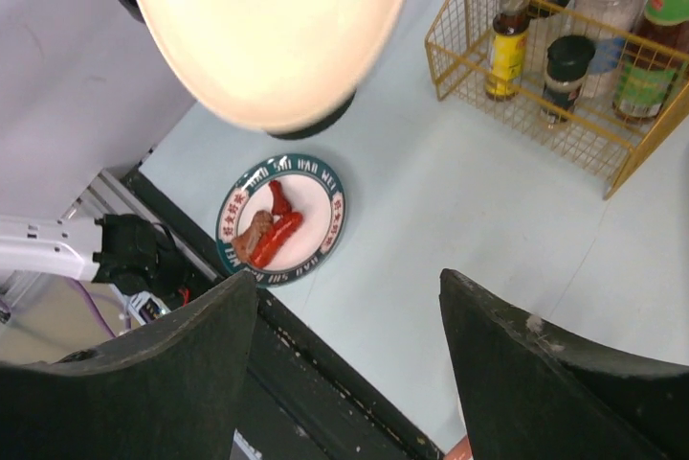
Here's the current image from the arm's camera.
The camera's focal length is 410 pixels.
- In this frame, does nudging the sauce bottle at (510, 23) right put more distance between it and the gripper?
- Yes
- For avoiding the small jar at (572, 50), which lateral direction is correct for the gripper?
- Left
